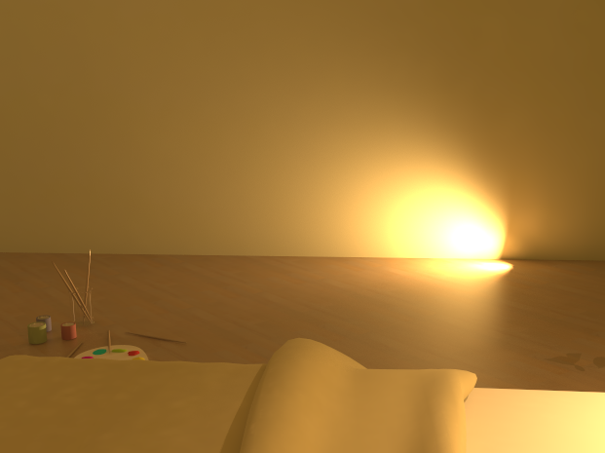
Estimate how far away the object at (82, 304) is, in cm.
377.7
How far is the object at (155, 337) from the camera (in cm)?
357.8
